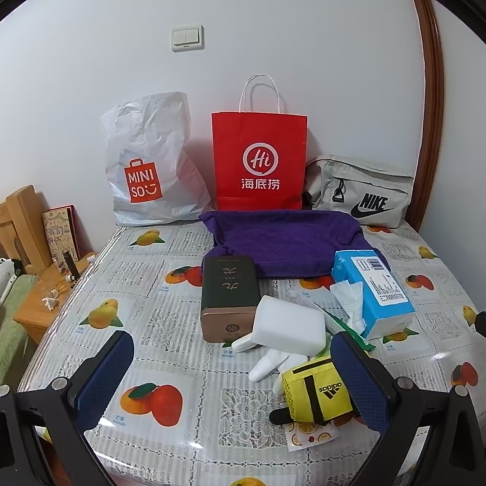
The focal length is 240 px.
Operator: Is the white sponge block at [288, 327] small enough across to fit a 3 centimetres opening? Reply YES or NO.
Robot: NO
Operator: Distance from the Miniso bag at [156, 183] to the grey Nike bag at [369, 190] in cm? Round it. Write numbers in words.
Robot: fifty-four centimetres
